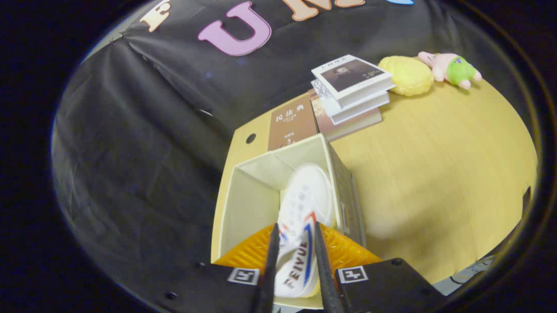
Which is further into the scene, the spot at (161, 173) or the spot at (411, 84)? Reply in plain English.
The spot at (161, 173) sits farther back.

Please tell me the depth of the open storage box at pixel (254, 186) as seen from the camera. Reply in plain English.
Close to 346 millimetres.

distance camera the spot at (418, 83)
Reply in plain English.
Its depth is about 278 millimetres.

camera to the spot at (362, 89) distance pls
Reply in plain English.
The camera is 322 millimetres from the spot at (362, 89).

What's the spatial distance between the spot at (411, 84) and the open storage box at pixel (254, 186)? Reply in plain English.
493 millimetres

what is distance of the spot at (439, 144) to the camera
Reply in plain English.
Approximately 240 millimetres.

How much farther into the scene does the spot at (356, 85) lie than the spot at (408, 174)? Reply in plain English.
Roughly 72 millimetres.

